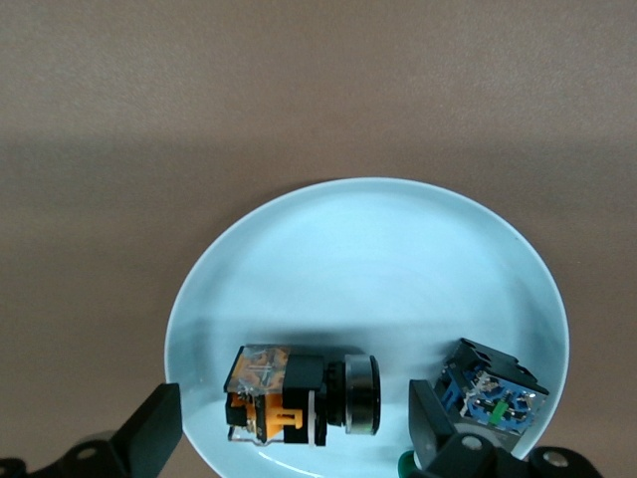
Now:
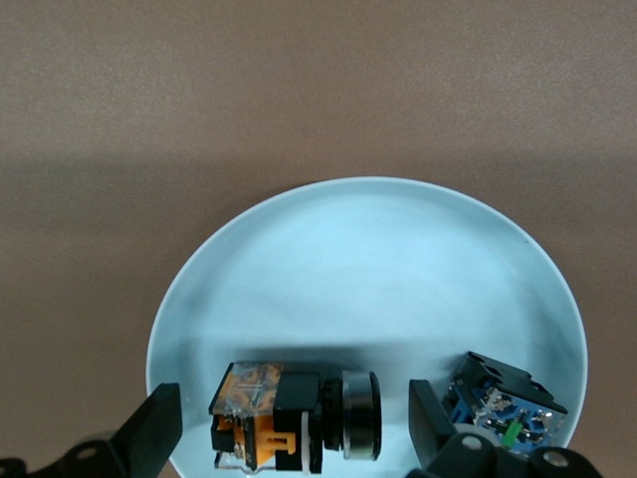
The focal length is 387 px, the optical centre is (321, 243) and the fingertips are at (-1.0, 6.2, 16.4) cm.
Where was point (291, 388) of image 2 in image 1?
[298, 370]
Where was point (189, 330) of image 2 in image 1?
[205, 314]
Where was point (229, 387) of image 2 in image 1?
[241, 368]
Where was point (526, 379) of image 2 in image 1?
[513, 364]
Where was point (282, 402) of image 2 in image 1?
[290, 382]
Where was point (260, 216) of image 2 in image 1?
[271, 212]
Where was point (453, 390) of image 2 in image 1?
[446, 373]
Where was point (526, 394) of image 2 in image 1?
[512, 377]
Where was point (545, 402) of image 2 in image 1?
[530, 385]
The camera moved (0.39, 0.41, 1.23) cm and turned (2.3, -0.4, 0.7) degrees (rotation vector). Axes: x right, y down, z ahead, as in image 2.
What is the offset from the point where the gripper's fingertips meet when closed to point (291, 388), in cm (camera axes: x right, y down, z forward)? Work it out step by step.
Match in image 1: (298, 370)
Lens distortion: small
Without the rotation = (298, 370) rotated by (-2.3, 0.4, -0.7) degrees = (302, 388)
Shift in x = 302 - 291 = 11 px
Pixels from centre = 302 - 321 = -19 px
Depth = (focal length * move right - pixels from centre * move ahead) / shift = (387 * 0.39 - (-19) * 1.23) / 11 = (150.93 - (-23.37)) / 11 = 174.3 / 11 = 15.8 cm
Right of the camera = (x - centre x) * depth / focal length = (291 - 321) * 15.8 / 387 = -1.2 cm
Down from the camera = (y - centre y) * depth / focal length = (388 - 243) * 15.8 / 387 = 5.9 cm
Offset = (right, down, depth) - fingertips = (-1.2, 5.9, 15.8) - (-1.0, 6.2, 16.4) = (-0.2, -0.3, -0.6) cm
Would closing now pinch that exact spot? yes
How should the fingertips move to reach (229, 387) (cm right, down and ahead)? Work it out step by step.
Match in image 1: (241, 368)
Lens distortion: small
Without the rotation = (241, 368) rotated by (-2.3, 0.4, -0.7) degrees = (244, 386)
Shift in x = 244 - 229 = 15 px
Pixels from centre = 244 - 321 = -77 px
Depth = (focal length * move right - pixels from centre * move ahead) / shift = (387 * 0.39 - (-77) * 1.23) / 15 = (150.93 - (-94.71)) / 15 = 245.64 / 15 = 16.4 cm
Right of the camera = (x - centre x) * depth / focal length = (229 - 321) * 16.4 / 387 = -3.9 cm
Down from the camera = (y - centre y) * depth / focal length = (387 - 243) * 16.4 / 387 = 6.1 cm
Offset = (right, down, depth) - fingertips = (-3.9, 6.1, 16.4) - (-1.0, 6.2, 16.4) = (-2.9, -0.1, 0.0) cm
Would closing now pinch that exact spot? maybe
